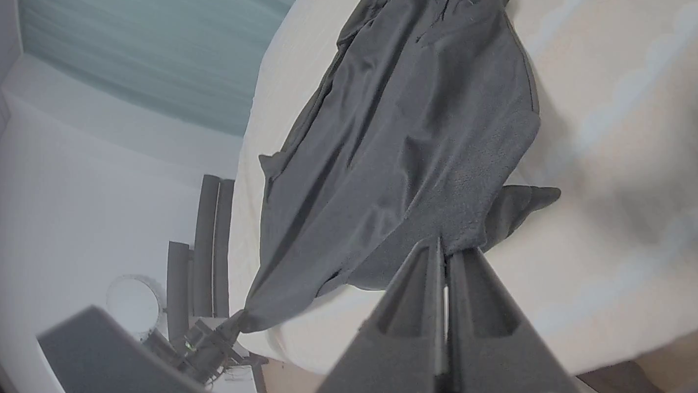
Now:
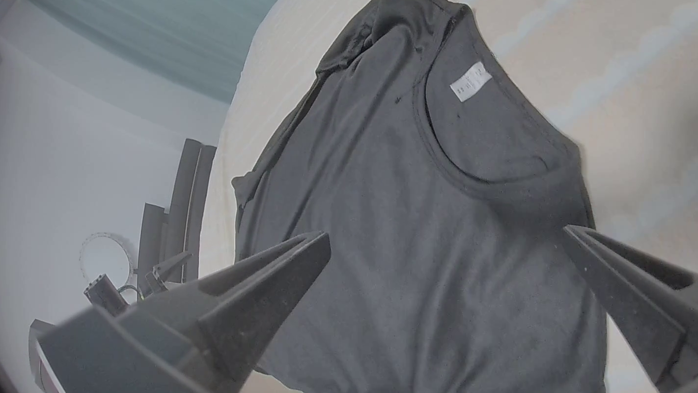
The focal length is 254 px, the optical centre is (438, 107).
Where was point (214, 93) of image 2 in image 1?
[226, 128]
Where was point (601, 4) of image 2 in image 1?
out of view
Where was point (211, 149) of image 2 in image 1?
[230, 182]
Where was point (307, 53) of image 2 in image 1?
[322, 49]
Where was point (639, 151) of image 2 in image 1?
[628, 12]
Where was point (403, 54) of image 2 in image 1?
[417, 11]
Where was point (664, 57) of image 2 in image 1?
out of view
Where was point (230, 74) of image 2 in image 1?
[239, 105]
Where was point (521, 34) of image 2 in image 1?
out of view
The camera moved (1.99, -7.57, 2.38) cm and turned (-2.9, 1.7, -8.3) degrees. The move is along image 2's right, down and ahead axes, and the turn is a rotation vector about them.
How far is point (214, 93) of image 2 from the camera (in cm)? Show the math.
Same point in image 1: (226, 128)
Lens distortion: too large to triangulate
Estimated depth ~ 191.0 cm
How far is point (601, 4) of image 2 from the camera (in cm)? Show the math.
Same point in image 1: out of view, so can't triangulate
Estimated depth ~ 15.8 cm
